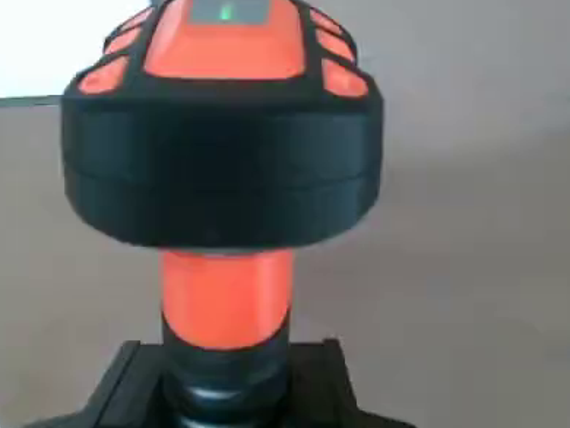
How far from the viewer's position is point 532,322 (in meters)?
0.43

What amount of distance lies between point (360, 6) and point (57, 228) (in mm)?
274

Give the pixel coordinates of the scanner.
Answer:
(222, 176)

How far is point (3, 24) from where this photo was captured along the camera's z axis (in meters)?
0.39

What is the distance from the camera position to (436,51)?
1.291 feet

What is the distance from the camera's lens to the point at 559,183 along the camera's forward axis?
0.41 m

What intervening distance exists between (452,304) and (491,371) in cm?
6.2

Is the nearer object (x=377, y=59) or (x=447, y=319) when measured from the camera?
(x=377, y=59)

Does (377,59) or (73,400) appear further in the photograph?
(73,400)

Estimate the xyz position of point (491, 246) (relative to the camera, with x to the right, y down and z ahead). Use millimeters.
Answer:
(151, 23, 420)

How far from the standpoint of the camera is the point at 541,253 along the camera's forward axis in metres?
0.42

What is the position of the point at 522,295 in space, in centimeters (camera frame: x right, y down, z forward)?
(17.6, 6.0, 42.7)

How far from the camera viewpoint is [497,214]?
41.5cm

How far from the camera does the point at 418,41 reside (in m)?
0.39

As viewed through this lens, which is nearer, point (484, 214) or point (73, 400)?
point (484, 214)

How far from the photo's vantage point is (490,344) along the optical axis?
434 mm

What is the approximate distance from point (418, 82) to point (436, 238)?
11.4 cm

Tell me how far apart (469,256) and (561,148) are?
0.10 m
